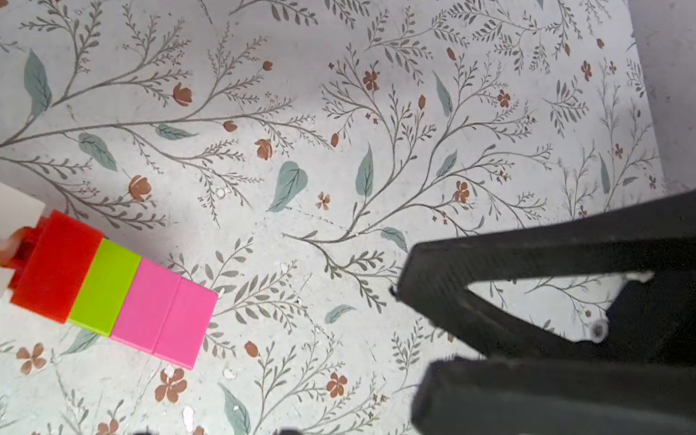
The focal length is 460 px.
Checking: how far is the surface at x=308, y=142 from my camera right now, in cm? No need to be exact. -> 28 cm.
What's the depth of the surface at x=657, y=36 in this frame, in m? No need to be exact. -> 0.60 m.
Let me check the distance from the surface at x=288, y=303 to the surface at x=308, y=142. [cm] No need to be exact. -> 9 cm.
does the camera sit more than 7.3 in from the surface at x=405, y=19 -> Yes.
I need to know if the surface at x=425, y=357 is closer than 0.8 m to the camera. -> Yes.
